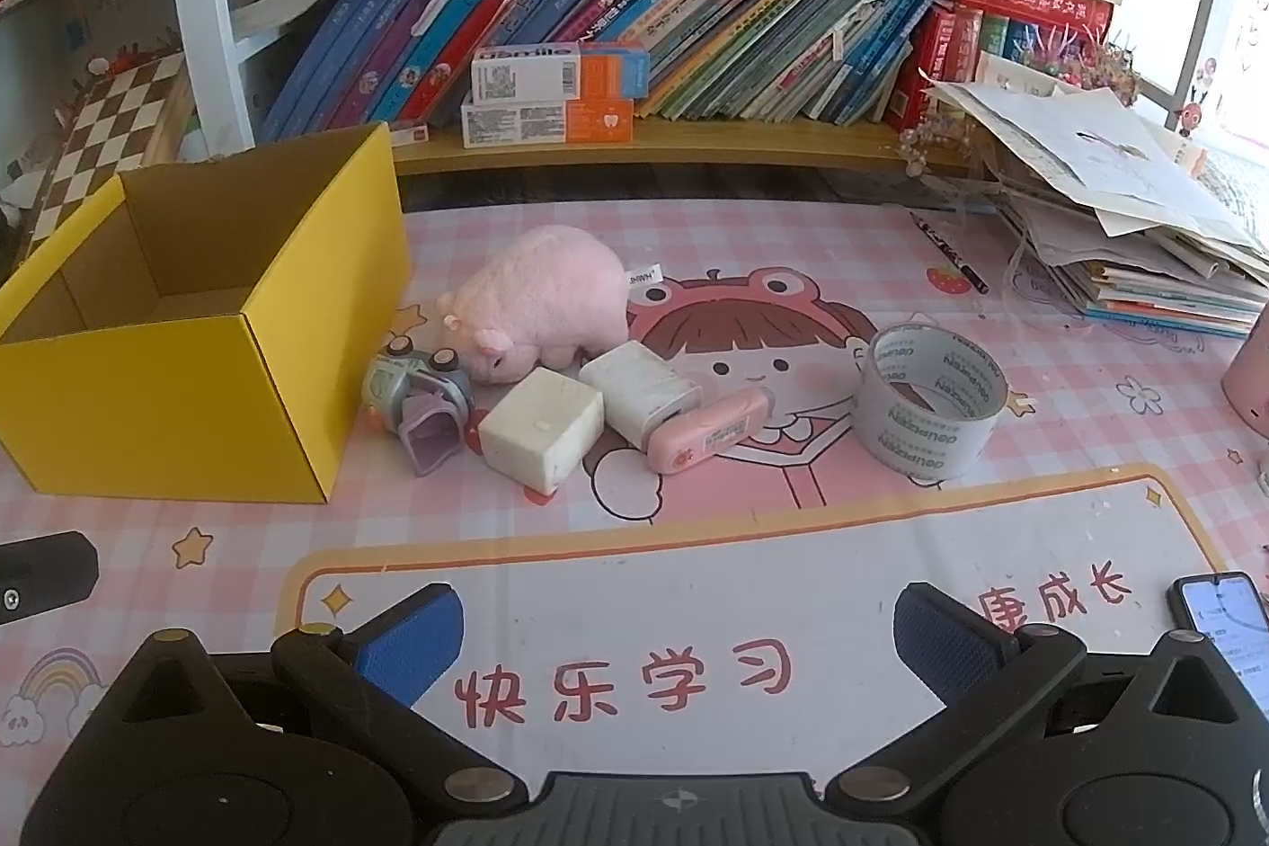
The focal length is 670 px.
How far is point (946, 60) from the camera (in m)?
0.56
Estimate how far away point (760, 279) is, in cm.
46.5
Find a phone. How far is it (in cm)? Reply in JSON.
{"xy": [1224, 608], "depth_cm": 27.4}
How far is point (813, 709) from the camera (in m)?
0.25
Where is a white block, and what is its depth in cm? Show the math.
Pixel: (545, 425)
Edges: (505, 475), (577, 380)
Size in the image = sqrt((577 - 505)^2 + (475 - 380)^2) = 119 px
True size ≈ 5.9 cm
Depth = focal length * true size / size in the image = 670 * 5.9 / 119 = 33.2 cm
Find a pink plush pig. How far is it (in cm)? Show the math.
Pixel: (550, 299)
Edges: (444, 341), (624, 268)
Size in the image = sqrt((624 - 444)^2 + (341 - 268)^2) = 194 px
True size ≈ 10.5 cm
Depth = focal length * true size / size in the image = 670 * 10.5 / 194 = 36.3 cm
